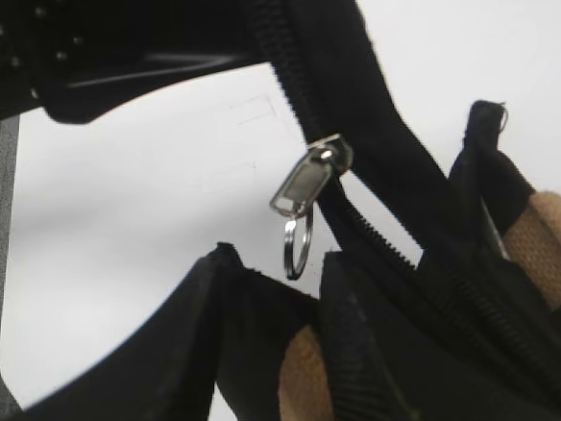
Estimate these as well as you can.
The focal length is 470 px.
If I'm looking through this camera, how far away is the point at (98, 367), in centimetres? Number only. 7.4
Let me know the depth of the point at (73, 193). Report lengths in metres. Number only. 0.408
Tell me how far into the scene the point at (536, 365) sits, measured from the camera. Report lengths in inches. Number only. 4.0
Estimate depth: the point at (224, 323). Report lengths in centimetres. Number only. 12.4
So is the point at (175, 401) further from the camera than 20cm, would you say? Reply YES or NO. NO
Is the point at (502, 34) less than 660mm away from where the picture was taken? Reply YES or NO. YES
